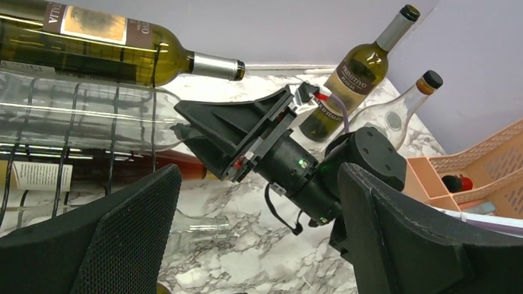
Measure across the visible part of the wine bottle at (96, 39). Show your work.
True span ≈ 7.1 cm
Endpoints: (89, 77), (102, 12)
Span in the image = √((102 − 89)² + (77 − 12)²) = 66 px
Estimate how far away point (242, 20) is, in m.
0.606
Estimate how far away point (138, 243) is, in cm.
10.0
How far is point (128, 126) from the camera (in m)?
0.360
